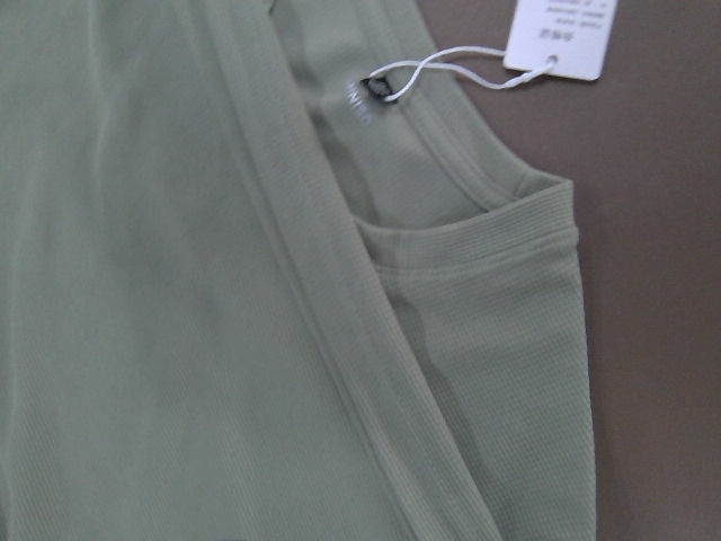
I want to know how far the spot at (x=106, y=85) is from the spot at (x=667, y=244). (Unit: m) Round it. 0.28m.
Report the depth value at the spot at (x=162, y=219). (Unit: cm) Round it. 27cm.
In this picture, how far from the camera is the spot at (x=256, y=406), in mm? 253mm.
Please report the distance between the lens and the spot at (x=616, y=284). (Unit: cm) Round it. 22cm.
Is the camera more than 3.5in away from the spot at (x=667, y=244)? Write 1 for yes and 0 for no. 1
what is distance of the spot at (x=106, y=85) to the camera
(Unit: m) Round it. 0.28m.
